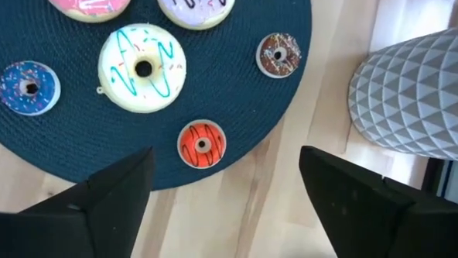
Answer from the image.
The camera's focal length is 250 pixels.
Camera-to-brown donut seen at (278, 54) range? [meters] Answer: roughly 0.270 m
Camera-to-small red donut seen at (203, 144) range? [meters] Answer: roughly 0.255 m
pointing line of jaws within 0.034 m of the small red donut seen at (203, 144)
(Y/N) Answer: N
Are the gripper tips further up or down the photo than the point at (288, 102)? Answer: down
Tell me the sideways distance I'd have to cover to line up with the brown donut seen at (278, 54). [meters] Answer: 0.065 m to the right
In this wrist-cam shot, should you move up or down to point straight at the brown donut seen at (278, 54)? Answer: up
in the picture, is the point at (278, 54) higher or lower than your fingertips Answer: higher
